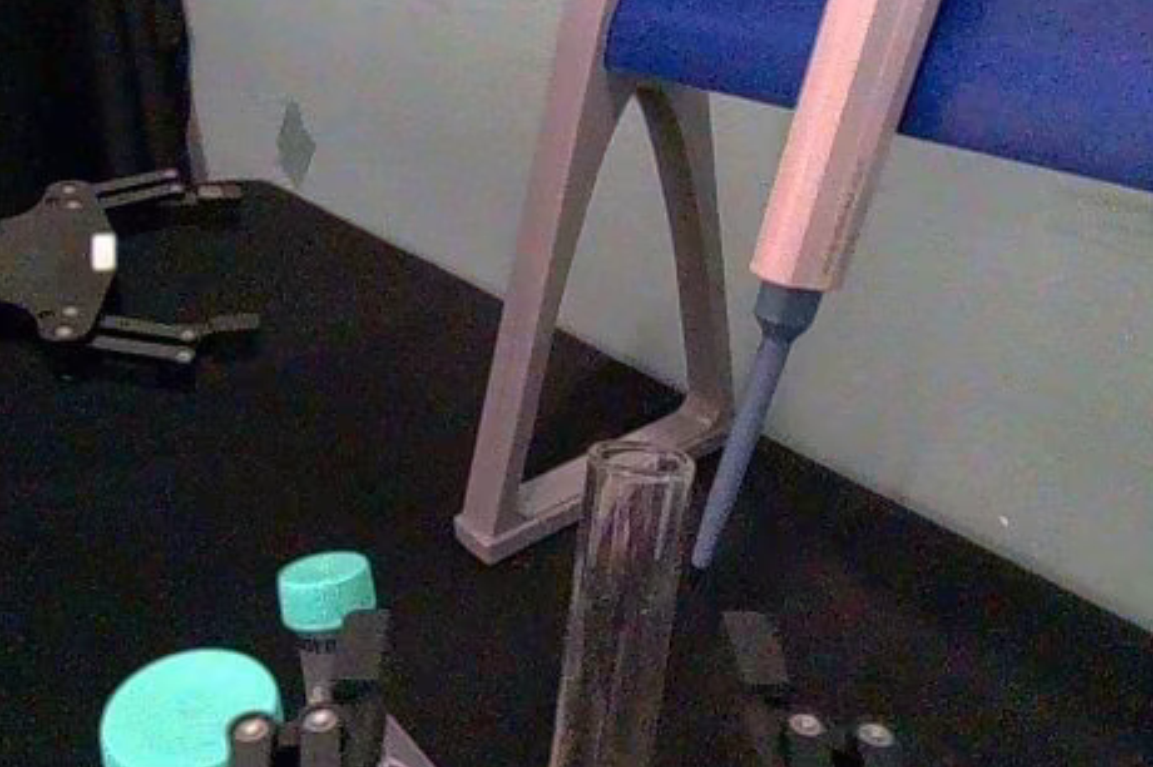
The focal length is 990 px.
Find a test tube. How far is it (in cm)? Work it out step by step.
Pixel: (635, 497)
Edges: (568, 639), (665, 652)
Size in pixels = sqrt((665 - 568)**2 + (652 - 639)**2) = 98 px
Real size ~ 1.6 cm
Distance = focal length * real size / size in pixels = 990 * 1.6 / 98 = 16.2 cm
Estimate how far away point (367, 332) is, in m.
0.619
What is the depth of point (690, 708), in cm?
35.1
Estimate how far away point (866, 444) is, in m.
0.468
